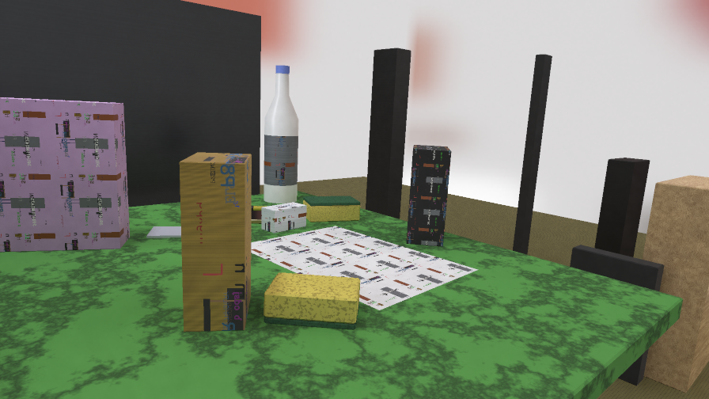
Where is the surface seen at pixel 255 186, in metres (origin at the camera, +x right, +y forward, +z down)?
(-0.291, 1.349, -0.039)

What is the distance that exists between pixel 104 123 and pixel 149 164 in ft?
1.775

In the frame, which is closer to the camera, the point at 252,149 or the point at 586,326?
the point at 586,326

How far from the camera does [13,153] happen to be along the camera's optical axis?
604 mm

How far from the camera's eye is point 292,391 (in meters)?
0.349

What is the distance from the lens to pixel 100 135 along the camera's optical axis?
625 mm

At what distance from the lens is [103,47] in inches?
40.36

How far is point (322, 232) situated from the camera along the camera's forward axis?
80.2cm

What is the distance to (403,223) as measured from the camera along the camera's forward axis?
0.894m

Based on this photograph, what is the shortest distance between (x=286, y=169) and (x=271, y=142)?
6.5cm

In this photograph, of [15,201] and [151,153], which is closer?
[15,201]

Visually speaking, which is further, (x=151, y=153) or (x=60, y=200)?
(x=151, y=153)

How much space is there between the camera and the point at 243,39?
1243 millimetres

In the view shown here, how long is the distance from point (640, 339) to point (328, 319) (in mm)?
323

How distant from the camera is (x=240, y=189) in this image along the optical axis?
16.24 inches

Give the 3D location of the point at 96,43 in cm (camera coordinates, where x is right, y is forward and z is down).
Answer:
(-57.3, 101.6, -34.6)

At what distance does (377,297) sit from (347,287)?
73 mm
